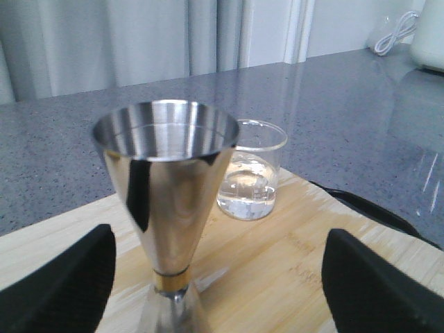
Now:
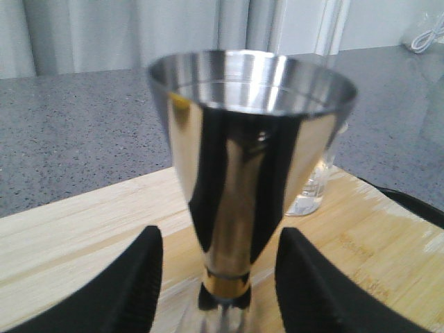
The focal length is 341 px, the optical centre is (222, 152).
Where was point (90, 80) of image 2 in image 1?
[67, 102]
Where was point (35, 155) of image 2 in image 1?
[17, 180]
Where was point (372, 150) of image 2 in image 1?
[328, 154]
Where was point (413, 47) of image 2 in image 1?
[376, 50]
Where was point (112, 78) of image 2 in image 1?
[88, 99]
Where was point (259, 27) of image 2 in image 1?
[228, 41]
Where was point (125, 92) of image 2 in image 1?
[101, 113]
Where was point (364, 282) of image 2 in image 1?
[304, 273]
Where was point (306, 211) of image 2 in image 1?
[259, 215]
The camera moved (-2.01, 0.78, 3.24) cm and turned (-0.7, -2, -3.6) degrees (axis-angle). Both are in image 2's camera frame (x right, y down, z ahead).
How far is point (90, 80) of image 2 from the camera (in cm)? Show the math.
Match in image 1: (67, 102)
Lens distortion: small
Corrected for the turn = (67, 102) rotated by (0.7, 2, 3.6) degrees = (84, 89)
Shift in y = 89 - 80 = 9 px, too small to triangulate
Depth by eye ≈ 46.6 cm
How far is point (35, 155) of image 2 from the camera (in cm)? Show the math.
Match in image 1: (17, 180)
Lens distortion: small
Corrected for the turn = (17, 180) rotated by (0.7, 2, 3.6) degrees = (32, 163)
Shift in y = 163 - 155 = 8 px, too small to triangulate
Depth by eye ≈ 28.9 cm
